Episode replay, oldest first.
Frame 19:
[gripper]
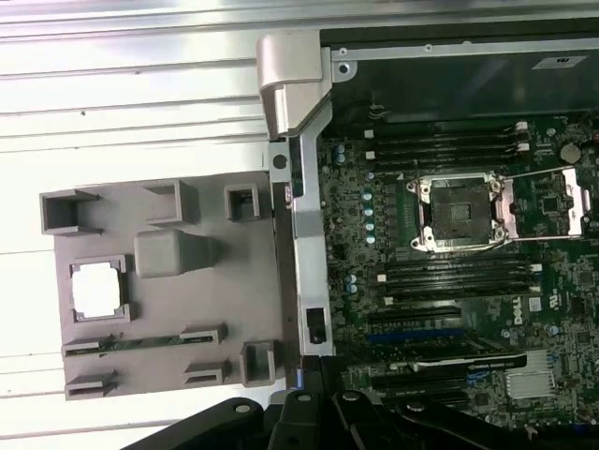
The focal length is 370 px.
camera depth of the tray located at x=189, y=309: 365 millimeters.
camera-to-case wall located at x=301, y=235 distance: 209 millimeters.
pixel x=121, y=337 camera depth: 363 millimeters.
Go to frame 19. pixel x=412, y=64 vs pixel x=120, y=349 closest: Pixel x=412, y=64.
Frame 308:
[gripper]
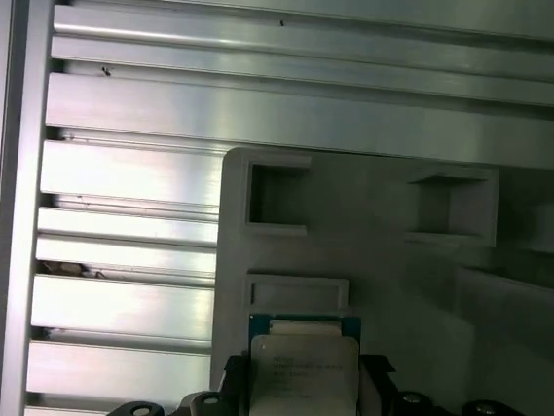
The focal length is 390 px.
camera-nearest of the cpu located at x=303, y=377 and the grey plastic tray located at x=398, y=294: The cpu.
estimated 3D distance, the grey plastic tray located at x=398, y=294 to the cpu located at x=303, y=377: 98 millimeters.
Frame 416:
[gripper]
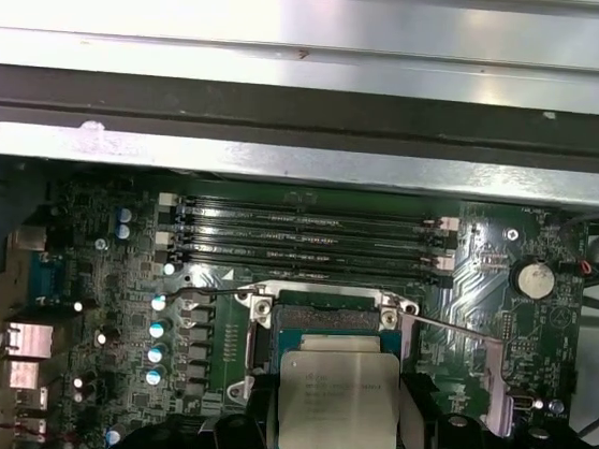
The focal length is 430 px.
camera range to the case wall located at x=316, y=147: 88 millimeters.
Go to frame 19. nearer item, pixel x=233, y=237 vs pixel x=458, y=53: Pixel x=458, y=53.
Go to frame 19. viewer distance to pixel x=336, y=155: 361 millimeters.
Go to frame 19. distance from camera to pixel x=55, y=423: 365 millimeters.
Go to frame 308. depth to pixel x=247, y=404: 147 millimeters.
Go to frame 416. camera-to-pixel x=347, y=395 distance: 150 millimeters.
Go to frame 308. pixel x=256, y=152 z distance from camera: 227 millimeters.
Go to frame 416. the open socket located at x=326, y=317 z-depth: 236 millimeters.
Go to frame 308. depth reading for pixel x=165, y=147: 231 millimeters.
